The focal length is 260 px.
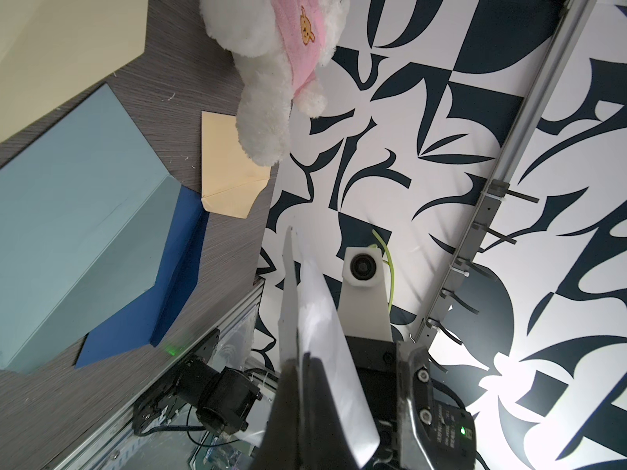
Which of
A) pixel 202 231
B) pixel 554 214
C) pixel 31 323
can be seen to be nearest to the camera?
pixel 31 323

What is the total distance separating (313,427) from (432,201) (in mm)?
605

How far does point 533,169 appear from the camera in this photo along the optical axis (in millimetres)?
537

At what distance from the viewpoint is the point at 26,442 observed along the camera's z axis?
255mm

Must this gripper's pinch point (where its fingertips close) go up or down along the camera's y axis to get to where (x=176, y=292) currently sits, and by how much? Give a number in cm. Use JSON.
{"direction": "down", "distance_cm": 3.1}

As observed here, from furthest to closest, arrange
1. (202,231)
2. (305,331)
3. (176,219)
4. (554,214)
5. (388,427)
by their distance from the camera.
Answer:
(554,214) > (202,231) > (176,219) > (388,427) > (305,331)

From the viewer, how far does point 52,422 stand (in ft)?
0.90

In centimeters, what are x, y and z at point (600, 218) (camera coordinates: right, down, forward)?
(53.8, -3.0, 52.7)

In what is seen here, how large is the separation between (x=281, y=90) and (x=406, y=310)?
0.56 meters

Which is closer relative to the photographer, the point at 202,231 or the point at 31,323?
the point at 31,323

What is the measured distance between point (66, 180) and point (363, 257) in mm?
257

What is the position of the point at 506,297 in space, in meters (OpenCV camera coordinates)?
(0.420, 0.128, 0.605)

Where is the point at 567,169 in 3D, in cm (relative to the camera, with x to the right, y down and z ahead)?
(47.9, -11.7, 52.3)

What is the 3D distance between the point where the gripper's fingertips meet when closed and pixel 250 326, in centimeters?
74.7

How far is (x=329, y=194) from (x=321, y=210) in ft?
0.14

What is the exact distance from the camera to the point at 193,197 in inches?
14.21

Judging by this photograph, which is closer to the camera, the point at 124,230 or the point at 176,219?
the point at 124,230

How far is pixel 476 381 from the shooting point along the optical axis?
667 millimetres

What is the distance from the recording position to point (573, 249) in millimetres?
550

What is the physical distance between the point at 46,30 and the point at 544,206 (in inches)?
29.31

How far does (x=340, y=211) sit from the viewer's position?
2.171ft

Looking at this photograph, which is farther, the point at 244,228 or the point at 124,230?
the point at 244,228

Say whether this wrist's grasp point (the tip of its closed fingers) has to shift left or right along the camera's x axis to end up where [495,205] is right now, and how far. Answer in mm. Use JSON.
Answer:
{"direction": "right", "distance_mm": 363}

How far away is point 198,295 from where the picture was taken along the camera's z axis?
46.7 centimetres

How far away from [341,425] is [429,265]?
24.44 inches

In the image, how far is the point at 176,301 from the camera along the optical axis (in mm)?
371

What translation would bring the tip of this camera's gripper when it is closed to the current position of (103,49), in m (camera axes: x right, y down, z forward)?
(-0.142, -0.170, 0.075)
